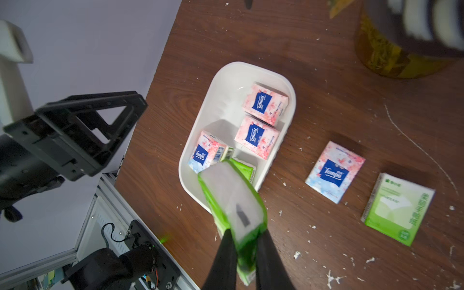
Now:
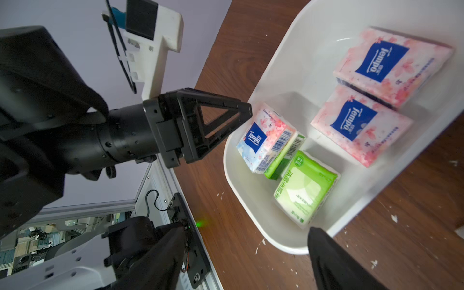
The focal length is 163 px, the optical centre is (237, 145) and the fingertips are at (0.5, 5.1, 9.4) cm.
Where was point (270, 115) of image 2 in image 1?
[208, 138]
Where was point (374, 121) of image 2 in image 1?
[264, 134]
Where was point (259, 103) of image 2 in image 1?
[200, 130]
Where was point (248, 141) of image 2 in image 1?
[196, 158]
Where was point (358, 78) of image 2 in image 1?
[253, 111]
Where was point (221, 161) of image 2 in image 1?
[176, 179]
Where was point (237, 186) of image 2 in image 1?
[193, 192]
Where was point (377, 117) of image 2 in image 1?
[265, 132]
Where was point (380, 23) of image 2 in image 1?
[259, 81]
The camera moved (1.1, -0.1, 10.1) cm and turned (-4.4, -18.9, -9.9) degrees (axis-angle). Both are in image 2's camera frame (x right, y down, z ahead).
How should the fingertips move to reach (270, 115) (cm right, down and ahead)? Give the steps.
Same point in image 1: (208, 138)
Lens distortion: small, but non-square pixels can throw off triangulation
Depth: about 20.8 cm
Right of the camera: about 4.2 cm
Down from the camera: about -3.6 cm
From the fingertips = (right, down, depth) - fingertips = (4.2, -3.6, 20.8) - (0.5, 5.1, 9.4) = (3.7, -8.7, 11.4) cm
Would the fingertips close on that exact spot? no
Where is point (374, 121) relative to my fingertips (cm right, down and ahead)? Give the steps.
Same point in image 1: (264, 134)
Lens distortion: small
Corrected for the turn = (264, 134) rotated by (4.4, 18.9, 9.9) degrees = (328, 130)
Parallax in x = 328 - 374 = -46 px
Pixels from centre = 328 - 237 = 91 px
Depth = (focal length * move right - pixels from centre * move ahead) / parallax = (163 * 1.1 - 91 * 10.1) / (-46) = (179.3 - 919.1) / (-46) = -739.8 / (-46) = 16.1 cm
Right of the camera: about 13.5 cm
Down from the camera: about -2.2 cm
From the fingertips = (right, down, depth) - fingertips = (13.5, -2.2, 16.1) - (0.5, 5.1, 9.4) = (13.0, -7.3, 6.7) cm
Would the fingertips close on that exact spot? no
